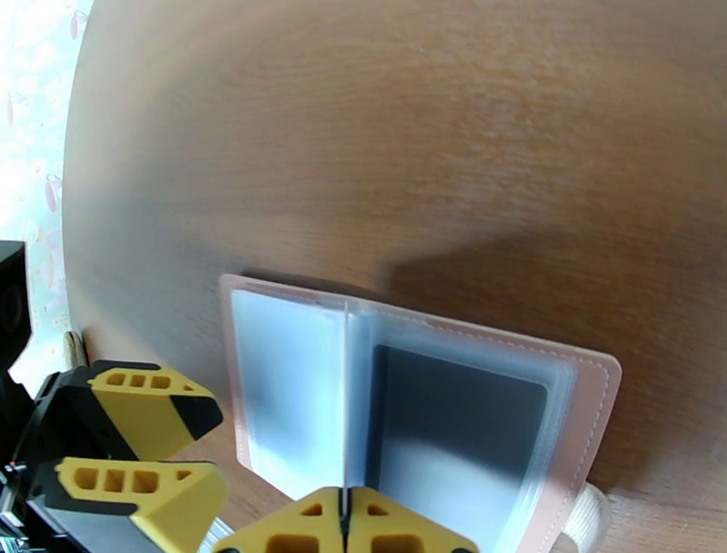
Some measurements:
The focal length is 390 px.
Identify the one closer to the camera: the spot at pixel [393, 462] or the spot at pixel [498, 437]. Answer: The closer one is the spot at pixel [498, 437].
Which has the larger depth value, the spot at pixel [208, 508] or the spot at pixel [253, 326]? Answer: The more distant is the spot at pixel [253, 326].
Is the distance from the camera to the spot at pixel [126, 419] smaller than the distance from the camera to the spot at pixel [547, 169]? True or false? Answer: false
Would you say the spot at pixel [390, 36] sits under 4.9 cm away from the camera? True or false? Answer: false
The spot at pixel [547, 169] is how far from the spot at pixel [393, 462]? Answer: Estimated: 10.4 cm.
